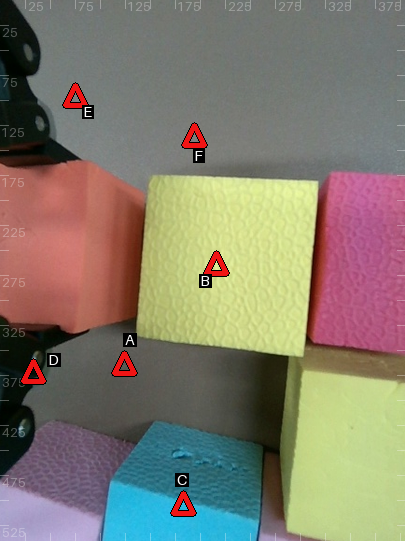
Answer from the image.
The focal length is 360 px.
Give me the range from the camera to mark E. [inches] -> 8.1 inches.
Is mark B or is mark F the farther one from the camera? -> Mark F.
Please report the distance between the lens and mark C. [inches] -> 5.3 inches.
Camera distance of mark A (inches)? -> 7.8 inches.
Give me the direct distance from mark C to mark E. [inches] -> 8.3 inches.
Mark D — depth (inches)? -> 4.4 inches.
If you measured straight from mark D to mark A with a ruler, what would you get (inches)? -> 3.6 inches.
